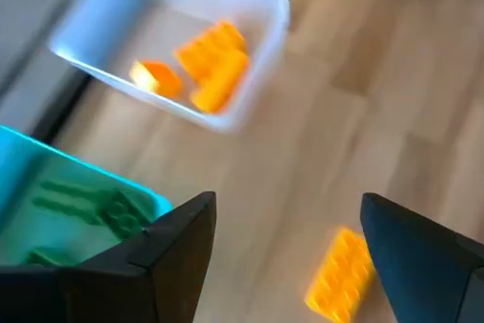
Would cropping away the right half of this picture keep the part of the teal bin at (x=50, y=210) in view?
Yes
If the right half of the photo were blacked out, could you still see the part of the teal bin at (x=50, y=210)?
Yes
